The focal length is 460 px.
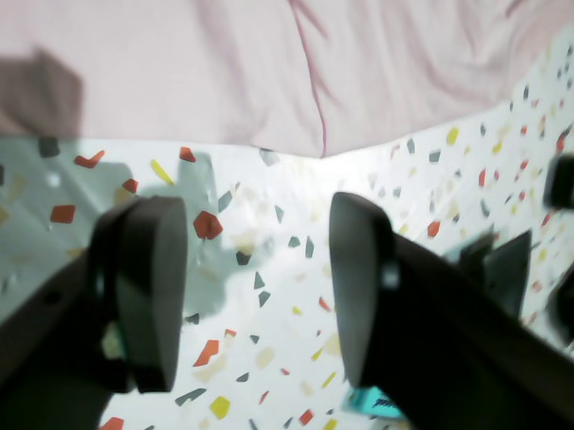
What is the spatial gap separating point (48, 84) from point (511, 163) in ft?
1.081

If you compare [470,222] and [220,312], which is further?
[470,222]

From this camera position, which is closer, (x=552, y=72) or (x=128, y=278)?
(x=128, y=278)

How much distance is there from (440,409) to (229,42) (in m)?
0.175

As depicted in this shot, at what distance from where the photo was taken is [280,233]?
0.242 m

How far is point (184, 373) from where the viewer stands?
21.8 centimetres

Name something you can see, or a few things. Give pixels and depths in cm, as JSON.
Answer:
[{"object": "T-shirt hem", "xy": [217, 47], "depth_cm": 20.0}]

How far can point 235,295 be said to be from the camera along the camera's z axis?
23.0 cm

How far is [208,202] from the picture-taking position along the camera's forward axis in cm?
21.2

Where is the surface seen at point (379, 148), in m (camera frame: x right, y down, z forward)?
(0.053, -0.039, 0.277)

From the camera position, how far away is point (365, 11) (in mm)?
249

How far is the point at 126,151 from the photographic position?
0.601ft

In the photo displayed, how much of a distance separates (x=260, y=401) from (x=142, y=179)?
142 millimetres

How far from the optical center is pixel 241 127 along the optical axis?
8.46 inches

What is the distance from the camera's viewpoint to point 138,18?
0.177 metres

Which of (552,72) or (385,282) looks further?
(552,72)

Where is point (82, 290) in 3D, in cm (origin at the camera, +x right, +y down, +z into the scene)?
(-3.7, 1.4, 7.9)
